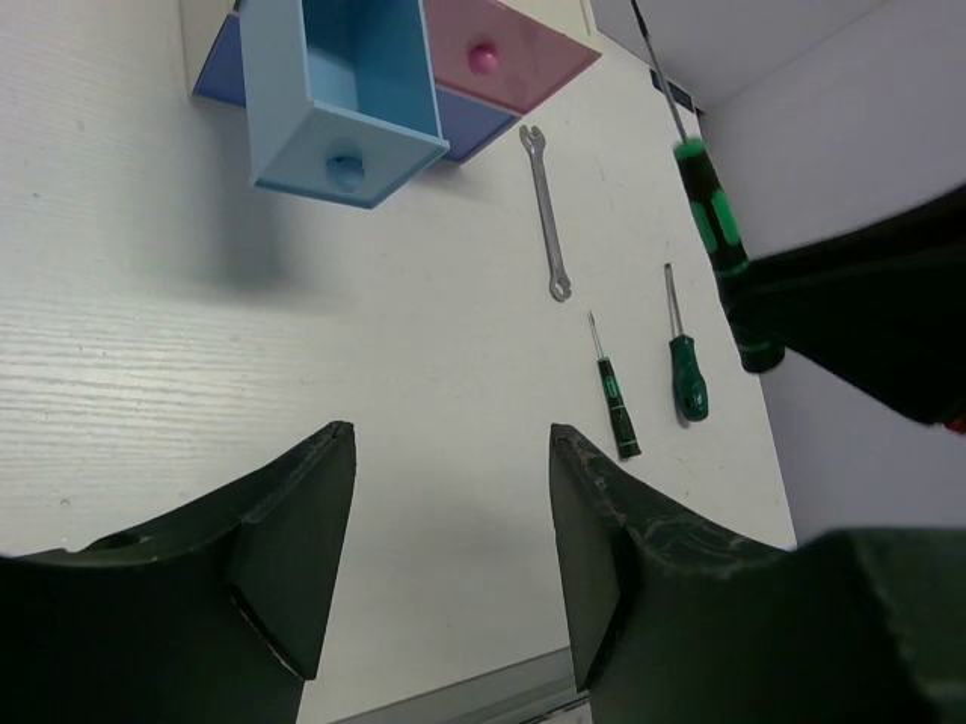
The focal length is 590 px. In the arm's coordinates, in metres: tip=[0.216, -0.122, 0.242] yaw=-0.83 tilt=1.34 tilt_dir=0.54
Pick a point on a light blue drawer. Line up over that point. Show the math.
Light blue drawer: pixel (373, 68)
Spot straight below the gripper: (182, 522)
Error right in the image ≈ 0.028 m
Error up in the image ≈ 0.250 m
Image right, in the arm's axes = (cos(yaw), sin(yaw)) = (cos(-0.83), sin(-0.83)) = (0.675, -0.738)
Image up, in the arm's axes = (-sin(yaw), cos(yaw)) = (0.738, 0.675)
Move = error right × image right + error up × image up = 0.028 × (0.675, -0.738) + 0.250 × (0.738, 0.675) = (0.203, 0.148) m
New position = tip + move = (0.216, -0.122) + (0.203, 0.148) = (0.419, 0.026) m
Length of the move = √(0.203² + 0.148²) = 0.251 m
Lined up already (within 0.02 m)? 0.251 ≥ 0.02, so no
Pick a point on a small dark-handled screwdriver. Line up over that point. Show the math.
Small dark-handled screwdriver: pixel (625, 438)
Spot straight below the gripper: (182, 522)
Error right in the image ≈ 0.372 m
Error up in the image ≈ 0.110 m
Image right, in the arm's axes = (cos(yaw), sin(yaw)) = (cos(-0.83), sin(-0.83)) = (0.675, -0.738)
Image up, in the arm's axes = (-sin(yaw), cos(yaw)) = (0.738, 0.675)
Move = error right × image right + error up × image up = 0.372 × (0.675, -0.738) + 0.110 × (0.738, 0.675) = (0.332, -0.200) m
New position = tip + move = (0.216, -0.122) + (0.332, -0.200) = (0.548, -0.322) m
Length of the move = √(0.332² + (-0.200)²) = 0.388 m
Lined up already (within 0.02 m)? 0.388 ≥ 0.02, so no
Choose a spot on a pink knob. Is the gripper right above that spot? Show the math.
Pink knob: pixel (485, 61)
Spot straight below the gripper: (182, 522)
Error right in the image ≈ 0.095 m
Error up in the image ≈ 0.288 m
Image right, in the arm's axes = (cos(yaw), sin(yaw)) = (cos(-0.83), sin(-0.83)) = (0.675, -0.738)
Image up, in the arm's axes = (-sin(yaw), cos(yaw)) = (0.738, 0.675)
Move = error right × image right + error up × image up = 0.095 × (0.675, -0.738) + 0.288 × (0.738, 0.675) = (0.277, 0.124) m
New position = tip + move = (0.216, -0.122) + (0.277, 0.124) = (0.493, 0.002) m
Length of the move = √(0.277² + 0.124²) = 0.303 m
Lined up (within 0.02 m)? 0.303 ≥ 0.02, so no
